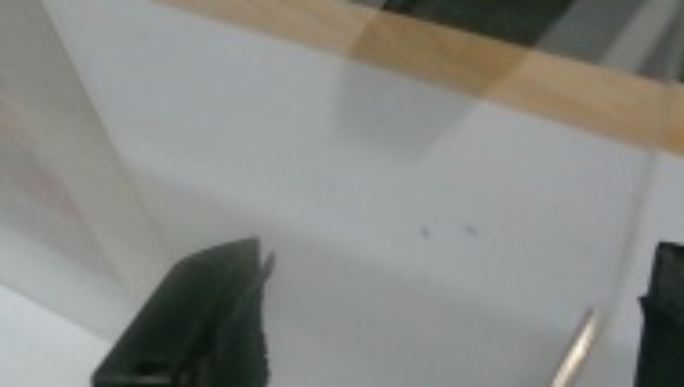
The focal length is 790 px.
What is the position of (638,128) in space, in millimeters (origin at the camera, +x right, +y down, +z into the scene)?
(130, -28, 343)

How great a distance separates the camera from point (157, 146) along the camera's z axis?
1.054 feet

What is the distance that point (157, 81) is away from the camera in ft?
1.169

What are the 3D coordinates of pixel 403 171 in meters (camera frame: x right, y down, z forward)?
(0.024, -0.008, 0.302)

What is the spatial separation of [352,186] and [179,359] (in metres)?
0.224

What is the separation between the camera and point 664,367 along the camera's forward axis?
91mm

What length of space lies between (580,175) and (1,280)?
8.27 inches

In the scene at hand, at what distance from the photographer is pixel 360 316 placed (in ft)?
0.818

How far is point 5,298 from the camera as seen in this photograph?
26.3 centimetres

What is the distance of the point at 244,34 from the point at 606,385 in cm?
23.9

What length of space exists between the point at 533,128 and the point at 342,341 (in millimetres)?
130

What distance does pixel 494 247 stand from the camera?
26.9cm

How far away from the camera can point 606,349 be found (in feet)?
0.771

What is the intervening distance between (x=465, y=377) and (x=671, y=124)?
17.9 cm

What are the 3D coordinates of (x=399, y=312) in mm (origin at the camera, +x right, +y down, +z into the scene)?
(19, 38, 250)

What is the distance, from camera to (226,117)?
0.334 m

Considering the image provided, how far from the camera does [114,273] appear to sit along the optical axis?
269mm

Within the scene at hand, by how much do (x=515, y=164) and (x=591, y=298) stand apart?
70 mm
